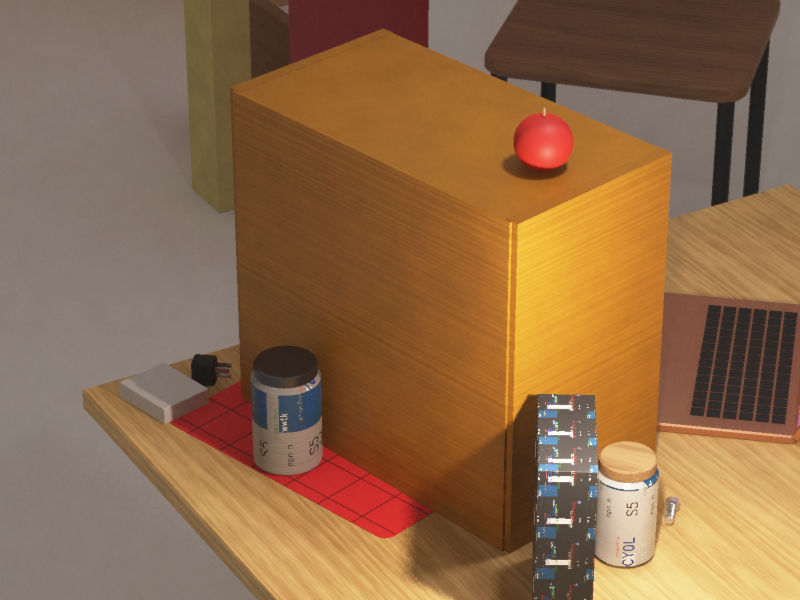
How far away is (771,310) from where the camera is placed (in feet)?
10.804

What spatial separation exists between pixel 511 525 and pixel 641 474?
16.1 cm

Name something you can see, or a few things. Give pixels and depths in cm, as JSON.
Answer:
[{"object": "bolt", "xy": [671, 509], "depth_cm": 291.1}]

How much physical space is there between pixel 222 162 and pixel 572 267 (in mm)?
2110

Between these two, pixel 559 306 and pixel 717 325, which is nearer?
pixel 559 306

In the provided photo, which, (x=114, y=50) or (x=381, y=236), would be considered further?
(x=114, y=50)

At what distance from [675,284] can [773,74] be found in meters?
2.073

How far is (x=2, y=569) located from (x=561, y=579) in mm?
1401

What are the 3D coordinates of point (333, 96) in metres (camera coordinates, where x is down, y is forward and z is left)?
(-0.226, 2.919, 0.074)

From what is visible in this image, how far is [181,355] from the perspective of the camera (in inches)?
173.03

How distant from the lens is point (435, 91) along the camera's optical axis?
293.1 centimetres

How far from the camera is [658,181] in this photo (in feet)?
9.182

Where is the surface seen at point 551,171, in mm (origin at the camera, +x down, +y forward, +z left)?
(-135, 2759, -159)

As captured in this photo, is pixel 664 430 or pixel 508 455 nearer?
pixel 508 455

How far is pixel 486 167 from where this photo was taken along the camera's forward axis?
2.768 metres

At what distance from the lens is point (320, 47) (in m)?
4.313

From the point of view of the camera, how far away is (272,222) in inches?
116.66

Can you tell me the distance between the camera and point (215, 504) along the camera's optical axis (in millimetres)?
2942
